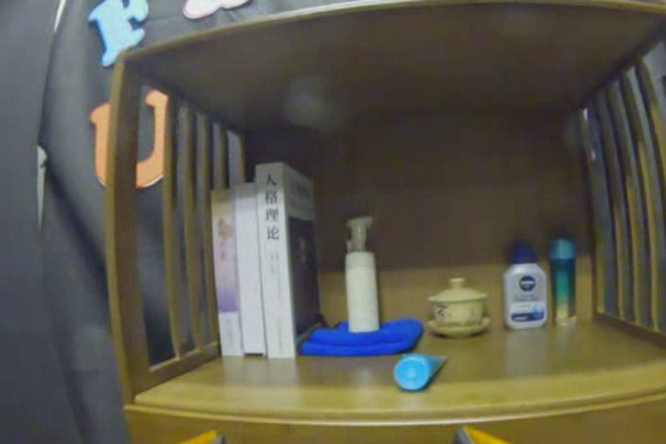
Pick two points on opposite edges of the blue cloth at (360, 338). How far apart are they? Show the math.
Actual span: about 16.7 cm
Endpoints: (303, 341), (420, 335)
Apparent span = sqrt((420 - 303)^2 + (341 - 335)^2) = 117 px
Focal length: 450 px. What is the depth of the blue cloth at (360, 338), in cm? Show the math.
Distance = focal length * actual span / apparent span = 450 * 16.7 / 117 = 64.2 cm
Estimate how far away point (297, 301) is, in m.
0.648
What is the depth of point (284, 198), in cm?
62.4
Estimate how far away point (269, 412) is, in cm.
39.4
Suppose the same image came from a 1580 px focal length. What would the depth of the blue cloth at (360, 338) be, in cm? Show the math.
Distance = focal length * actual span / apparent span = 1580 * 16.7 / 117 = 225.5 cm
